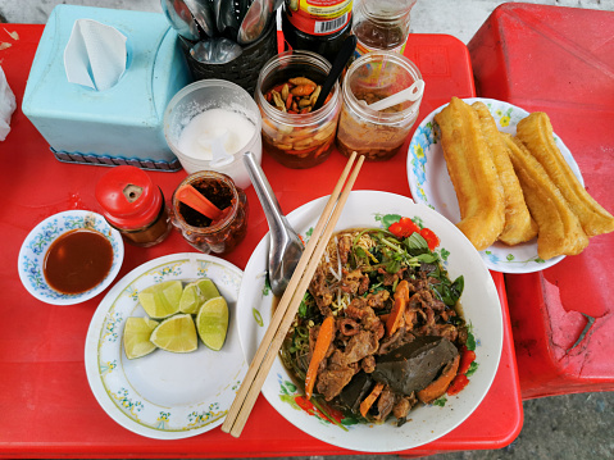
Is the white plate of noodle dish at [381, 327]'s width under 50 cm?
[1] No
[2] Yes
2

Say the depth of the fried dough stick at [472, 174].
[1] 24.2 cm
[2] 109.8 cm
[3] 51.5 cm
3

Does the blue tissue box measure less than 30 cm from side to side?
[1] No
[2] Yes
2

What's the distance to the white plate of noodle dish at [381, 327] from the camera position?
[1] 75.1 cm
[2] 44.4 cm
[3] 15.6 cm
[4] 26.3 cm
2

